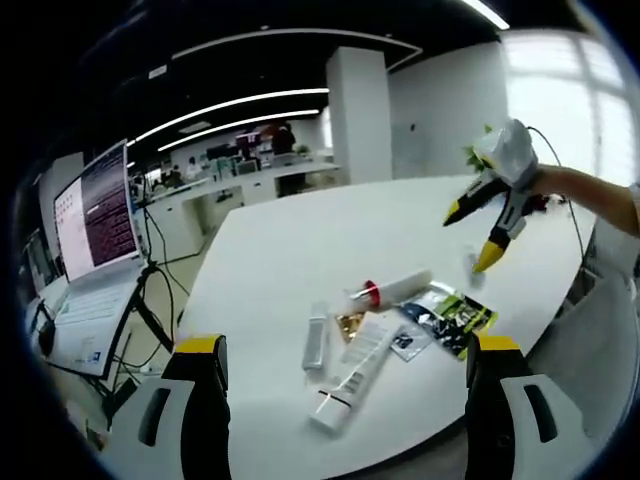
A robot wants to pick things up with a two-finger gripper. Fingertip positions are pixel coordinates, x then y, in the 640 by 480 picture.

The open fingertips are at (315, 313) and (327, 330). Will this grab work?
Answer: No

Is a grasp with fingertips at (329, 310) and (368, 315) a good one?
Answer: No

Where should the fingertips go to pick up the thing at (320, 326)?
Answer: [[304, 338], [336, 338]]

